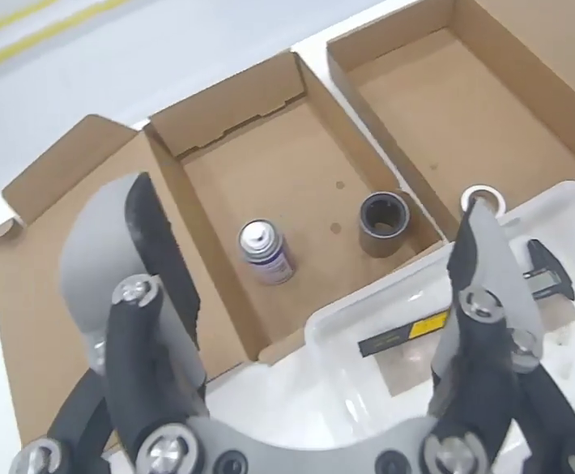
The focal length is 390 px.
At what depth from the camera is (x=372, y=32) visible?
0.497 meters

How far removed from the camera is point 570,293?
1.283ft

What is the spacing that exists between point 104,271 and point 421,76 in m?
0.531

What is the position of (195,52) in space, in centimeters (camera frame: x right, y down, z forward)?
(-41.8, -83.0, 168.5)

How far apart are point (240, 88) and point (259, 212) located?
6.47 inches

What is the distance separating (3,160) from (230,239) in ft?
5.401

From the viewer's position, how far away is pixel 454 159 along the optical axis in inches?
18.44

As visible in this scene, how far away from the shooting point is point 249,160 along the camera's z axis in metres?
0.512

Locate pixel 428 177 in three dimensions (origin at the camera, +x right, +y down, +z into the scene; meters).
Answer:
(0.173, -0.072, 0.466)

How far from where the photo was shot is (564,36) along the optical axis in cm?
45.3

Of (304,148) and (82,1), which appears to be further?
(82,1)

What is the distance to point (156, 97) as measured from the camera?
1.622 meters

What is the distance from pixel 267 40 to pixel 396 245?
5.003ft

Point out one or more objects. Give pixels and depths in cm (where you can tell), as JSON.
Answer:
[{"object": "caliper", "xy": [548, 274], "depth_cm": 39.6}, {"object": "small silver-capped can", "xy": [265, 254], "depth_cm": 36.4}, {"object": "black cylinder", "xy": [383, 224], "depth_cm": 40.4}, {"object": "white ring", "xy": [484, 197]}]

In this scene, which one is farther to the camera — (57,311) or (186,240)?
(57,311)

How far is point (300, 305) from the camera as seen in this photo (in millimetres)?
439

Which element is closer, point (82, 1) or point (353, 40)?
point (353, 40)

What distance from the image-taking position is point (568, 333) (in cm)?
38.7
